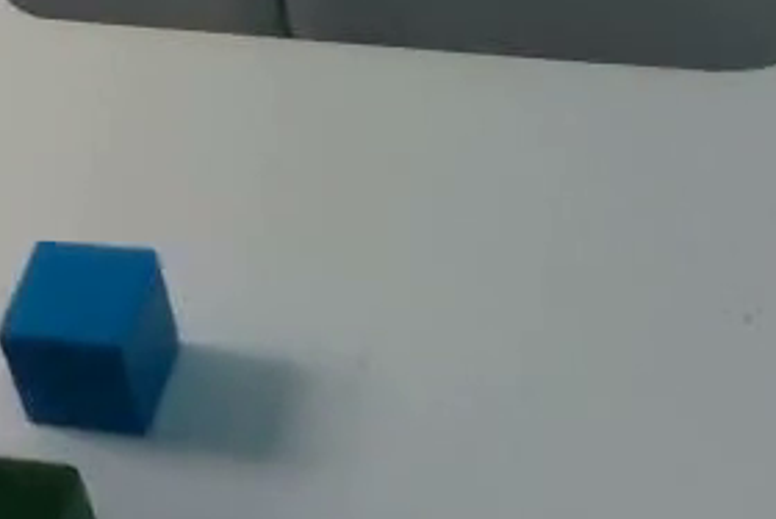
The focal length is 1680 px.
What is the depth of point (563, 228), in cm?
69.6
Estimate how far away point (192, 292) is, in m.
0.701
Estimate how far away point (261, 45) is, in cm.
81.5
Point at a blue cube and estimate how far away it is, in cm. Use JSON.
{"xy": [87, 334], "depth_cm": 62.2}
